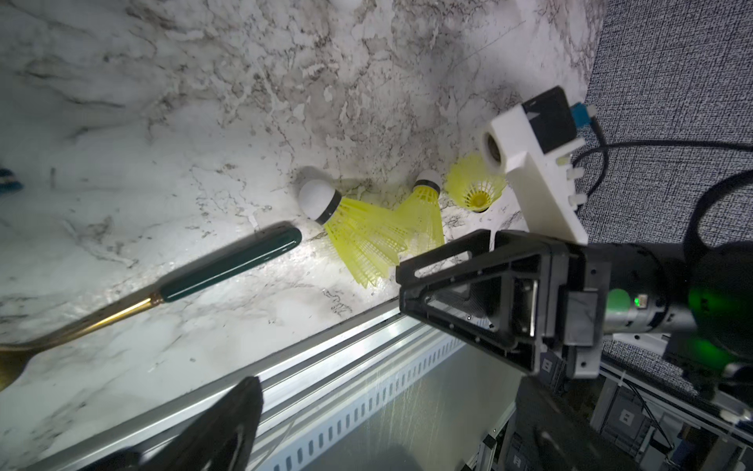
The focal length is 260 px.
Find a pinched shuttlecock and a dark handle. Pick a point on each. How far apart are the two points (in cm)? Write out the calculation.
Pinched shuttlecock: at (367, 232), depth ≈ 18.5 cm
Dark handle: at (281, 242), depth ≈ 17.7 cm
Offset in the image plane ≈ 5.8 cm
Depth offset = 18.5 - 17.7 = 0.8 cm
Straight-line distance = √(offset in the image plane² + depth offset²) = √(5.8² + 0.8²) = 5.9 cm
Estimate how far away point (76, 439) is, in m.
0.140
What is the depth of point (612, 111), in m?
0.573
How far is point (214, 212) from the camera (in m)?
0.156
